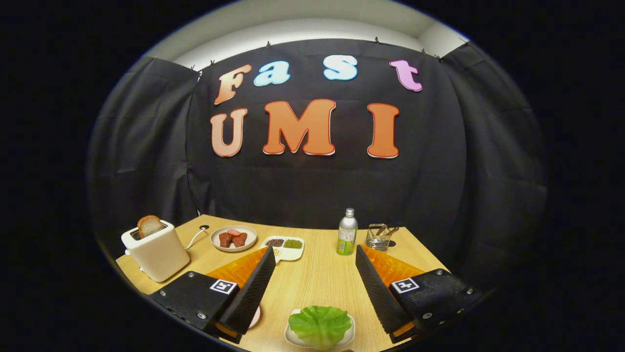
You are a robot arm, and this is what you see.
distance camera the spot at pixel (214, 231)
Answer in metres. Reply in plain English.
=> The distance from the camera to the spot at pixel (214, 231) is 0.550 m.
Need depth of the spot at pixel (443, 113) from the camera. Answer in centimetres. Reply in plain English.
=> Looking through the camera, the spot at pixel (443, 113) is about 61.4 cm away.
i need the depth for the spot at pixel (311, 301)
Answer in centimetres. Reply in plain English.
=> The camera is separated from the spot at pixel (311, 301) by 27.6 cm.
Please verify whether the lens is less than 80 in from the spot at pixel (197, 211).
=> yes
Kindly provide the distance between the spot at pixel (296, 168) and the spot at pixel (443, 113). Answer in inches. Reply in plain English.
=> The real-world distance between the spot at pixel (296, 168) and the spot at pixel (443, 113) is approximately 36.1 in.
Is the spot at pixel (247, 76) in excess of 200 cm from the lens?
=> no
